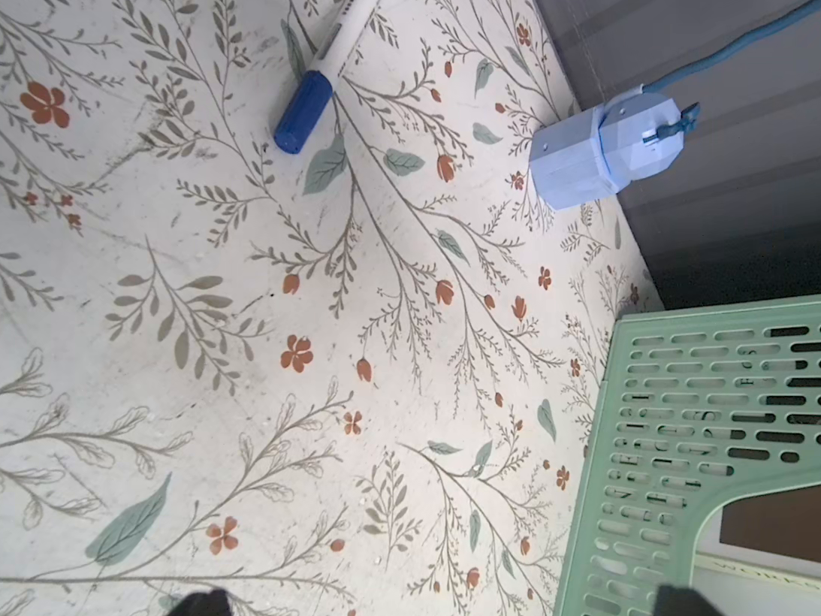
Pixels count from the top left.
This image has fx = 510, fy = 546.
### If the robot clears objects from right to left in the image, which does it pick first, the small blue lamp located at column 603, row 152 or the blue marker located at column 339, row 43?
the small blue lamp

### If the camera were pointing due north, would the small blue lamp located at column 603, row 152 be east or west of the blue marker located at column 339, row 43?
east

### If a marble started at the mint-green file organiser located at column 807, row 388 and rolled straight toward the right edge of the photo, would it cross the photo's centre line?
no

